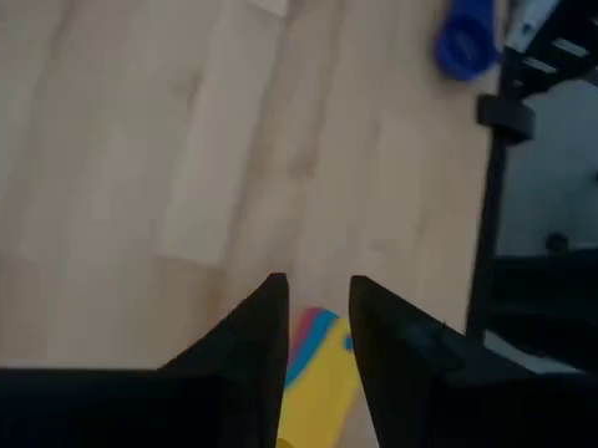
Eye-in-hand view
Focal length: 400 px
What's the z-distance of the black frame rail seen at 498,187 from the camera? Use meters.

0.347m.

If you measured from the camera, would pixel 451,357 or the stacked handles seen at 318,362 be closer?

Pixel 451,357.

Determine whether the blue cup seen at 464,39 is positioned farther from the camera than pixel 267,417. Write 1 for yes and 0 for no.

1

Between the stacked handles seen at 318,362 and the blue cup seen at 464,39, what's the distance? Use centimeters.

28.4cm.

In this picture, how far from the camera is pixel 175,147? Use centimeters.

26.3cm.

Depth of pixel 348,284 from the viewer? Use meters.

0.293m.

